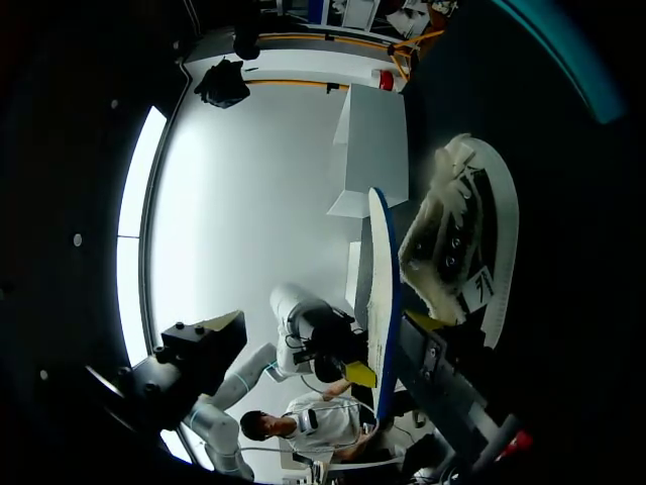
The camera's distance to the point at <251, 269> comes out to 1.56 m.
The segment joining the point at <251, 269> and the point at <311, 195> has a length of 0.73 m.
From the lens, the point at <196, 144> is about 1.55 m away.
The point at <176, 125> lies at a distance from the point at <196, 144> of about 0.45 m.
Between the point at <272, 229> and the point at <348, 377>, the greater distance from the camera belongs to the point at <272, 229>.
